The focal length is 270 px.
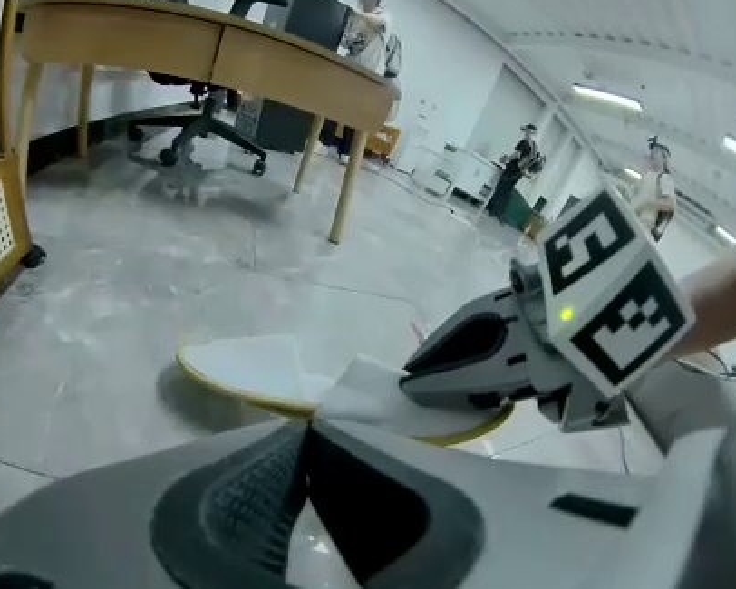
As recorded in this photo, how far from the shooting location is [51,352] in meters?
0.191

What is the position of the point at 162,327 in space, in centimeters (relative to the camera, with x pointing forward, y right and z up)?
(31.2, -28.2, -4.9)

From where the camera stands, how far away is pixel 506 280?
4.766ft

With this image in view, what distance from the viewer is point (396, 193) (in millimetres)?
2198

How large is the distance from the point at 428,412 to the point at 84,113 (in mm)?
1185

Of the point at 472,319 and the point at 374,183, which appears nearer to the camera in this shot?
the point at 472,319

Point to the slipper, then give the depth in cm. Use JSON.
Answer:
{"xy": [254, 370], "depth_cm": 23.3}

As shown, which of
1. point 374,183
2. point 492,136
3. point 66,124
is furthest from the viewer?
point 492,136

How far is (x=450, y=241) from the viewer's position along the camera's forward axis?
1.545 m

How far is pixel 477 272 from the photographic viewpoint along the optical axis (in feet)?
4.166

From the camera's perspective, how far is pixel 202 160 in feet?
3.135

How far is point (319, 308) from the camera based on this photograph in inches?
20.47

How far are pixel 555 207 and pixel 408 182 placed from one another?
15.641ft

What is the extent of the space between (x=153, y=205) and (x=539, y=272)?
765mm

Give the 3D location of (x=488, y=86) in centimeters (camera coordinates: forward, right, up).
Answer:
(458.7, 256.8, 400.0)

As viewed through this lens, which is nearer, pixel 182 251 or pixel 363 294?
pixel 182 251

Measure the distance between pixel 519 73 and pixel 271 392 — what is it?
23.917 feet

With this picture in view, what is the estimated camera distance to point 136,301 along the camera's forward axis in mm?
317
